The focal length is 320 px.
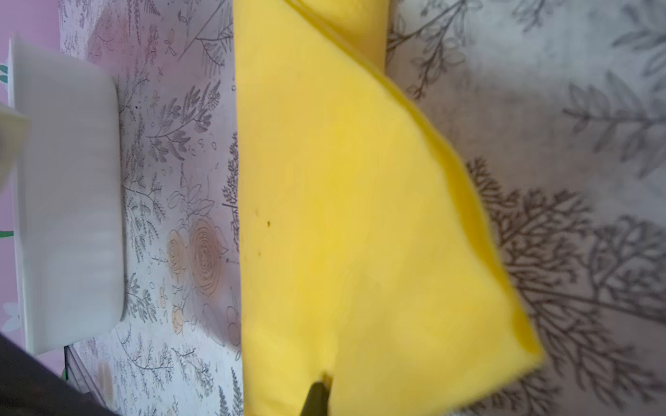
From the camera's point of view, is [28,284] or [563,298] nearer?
[563,298]

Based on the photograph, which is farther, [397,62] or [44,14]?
[44,14]

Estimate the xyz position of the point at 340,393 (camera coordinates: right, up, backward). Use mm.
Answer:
(2, -42, -77)

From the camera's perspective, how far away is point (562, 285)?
62 millimetres

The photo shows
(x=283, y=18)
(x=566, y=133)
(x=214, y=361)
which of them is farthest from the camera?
(x=214, y=361)

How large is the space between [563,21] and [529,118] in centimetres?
1.7

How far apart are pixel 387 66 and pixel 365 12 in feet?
0.04

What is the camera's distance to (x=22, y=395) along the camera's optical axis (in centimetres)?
9.1

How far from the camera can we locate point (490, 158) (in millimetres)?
71

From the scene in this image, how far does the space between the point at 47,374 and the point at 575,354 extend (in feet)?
0.47

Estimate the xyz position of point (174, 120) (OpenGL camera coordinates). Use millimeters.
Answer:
(-96, 49, -198)

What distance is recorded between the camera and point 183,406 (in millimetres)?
197

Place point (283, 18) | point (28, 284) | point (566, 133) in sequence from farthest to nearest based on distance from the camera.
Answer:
point (28, 284) > point (283, 18) > point (566, 133)

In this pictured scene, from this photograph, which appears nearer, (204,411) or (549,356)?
(549,356)

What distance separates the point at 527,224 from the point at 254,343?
89mm

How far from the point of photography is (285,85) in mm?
87

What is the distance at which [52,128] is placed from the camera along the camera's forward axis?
23.8cm

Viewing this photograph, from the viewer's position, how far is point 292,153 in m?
0.09

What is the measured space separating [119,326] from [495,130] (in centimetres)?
35.4

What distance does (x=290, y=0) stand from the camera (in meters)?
0.09

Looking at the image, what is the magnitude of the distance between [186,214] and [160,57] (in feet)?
0.33

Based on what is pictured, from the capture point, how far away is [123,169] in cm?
28.0

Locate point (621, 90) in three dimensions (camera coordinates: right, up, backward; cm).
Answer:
(5.0, 1.9, -5.6)
